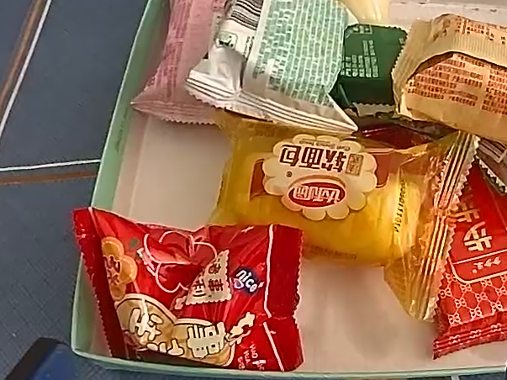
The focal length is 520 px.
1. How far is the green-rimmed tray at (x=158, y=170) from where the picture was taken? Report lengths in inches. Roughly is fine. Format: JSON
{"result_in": 10}
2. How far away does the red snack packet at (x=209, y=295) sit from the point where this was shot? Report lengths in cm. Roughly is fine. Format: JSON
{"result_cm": 17}
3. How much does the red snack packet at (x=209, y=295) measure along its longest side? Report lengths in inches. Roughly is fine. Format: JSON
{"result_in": 3}
